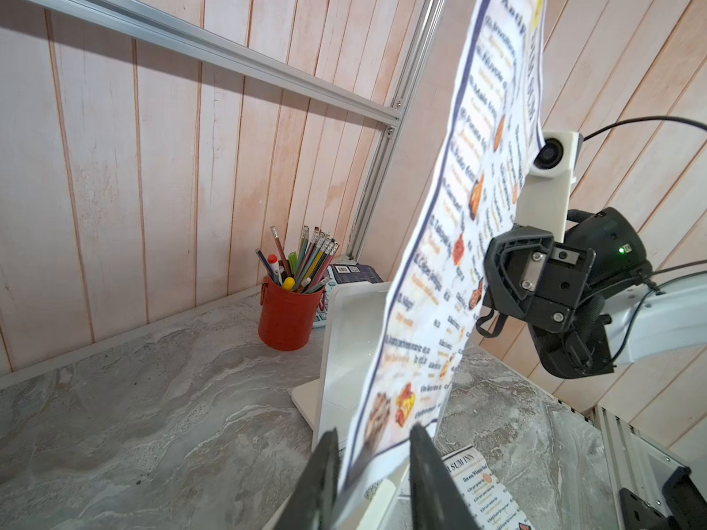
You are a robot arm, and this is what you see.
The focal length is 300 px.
Is the fingertip distance to the red pencil cup located at 286,316 shorter than 21 in? Return a boolean.
true

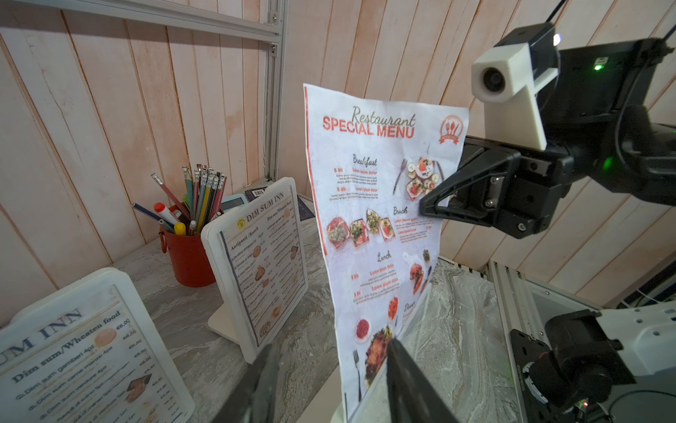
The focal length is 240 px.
Is the fingertip distance to the red pencil cup shorter than 6 in? Return a boolean.
false

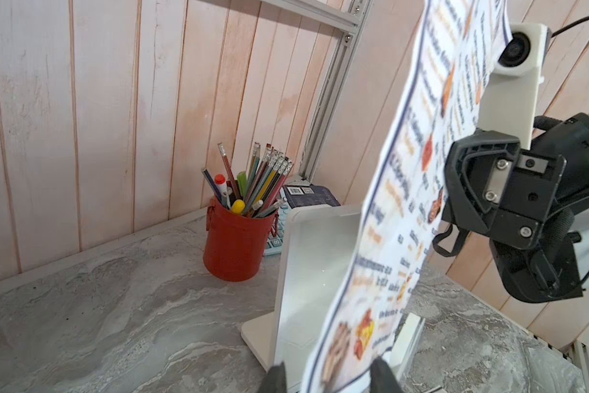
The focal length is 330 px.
Is the fingertip distance to the pencil pot located at 234,239 shorter than 20 in? Return a boolean.
true

